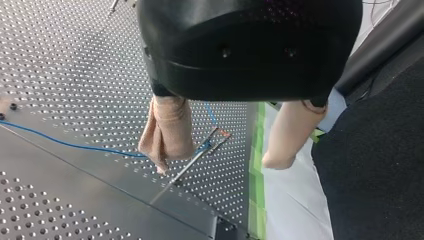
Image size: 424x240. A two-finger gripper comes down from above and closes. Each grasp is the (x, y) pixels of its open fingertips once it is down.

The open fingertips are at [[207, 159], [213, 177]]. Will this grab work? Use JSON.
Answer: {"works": false, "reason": "misses"}

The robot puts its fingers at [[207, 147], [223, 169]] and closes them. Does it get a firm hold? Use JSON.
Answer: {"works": false, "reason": "misses"}

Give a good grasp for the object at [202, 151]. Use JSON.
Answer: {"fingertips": [[196, 143], [201, 160]]}

